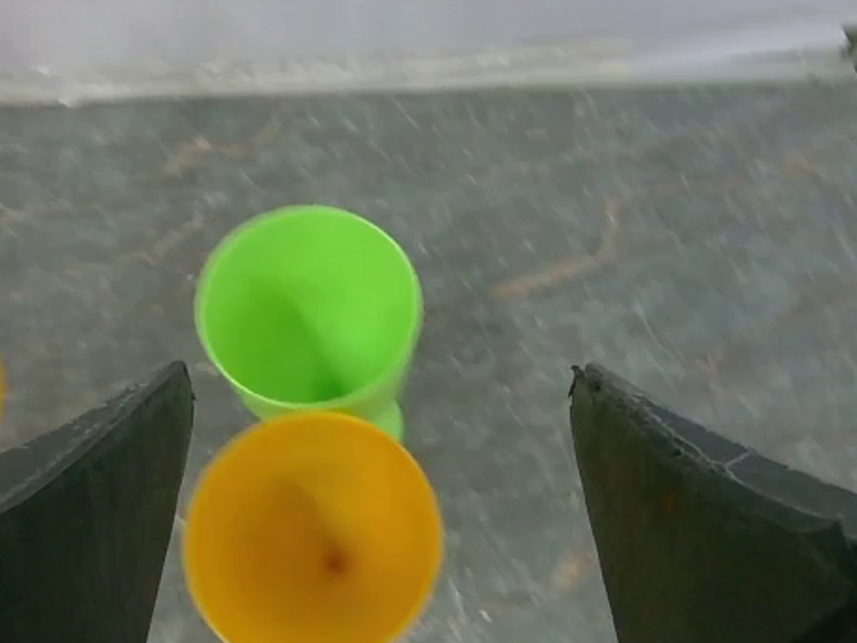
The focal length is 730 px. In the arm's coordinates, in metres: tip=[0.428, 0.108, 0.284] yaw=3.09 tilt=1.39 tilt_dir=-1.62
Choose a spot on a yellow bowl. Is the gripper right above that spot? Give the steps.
Yellow bowl: pixel (315, 523)
Going straight down, the gripper lands at: (385, 558)
Error right in the image ≈ -0.031 m
Error up in the image ≈ 0.013 m
Image right, in the arm's axes = (cos(yaw), sin(yaw)) = (cos(3.09), sin(3.09)) = (-0.999, 0.052)
Image up, in the arm's axes = (-sin(yaw), cos(yaw)) = (-0.052, -0.999)
Move = error right × image right + error up × image up = -0.031 × (-0.999, 0.052) + 0.013 × (-0.052, -0.999) = (0.030, -0.015) m
New position = tip + move = (0.428, 0.108) + (0.030, -0.015) = (0.458, 0.093) m
Length of the move = √(0.030² + (-0.015)²) = 0.034 m
Lined up (within 0.02 m)? 0.034 ≥ 0.02, so no
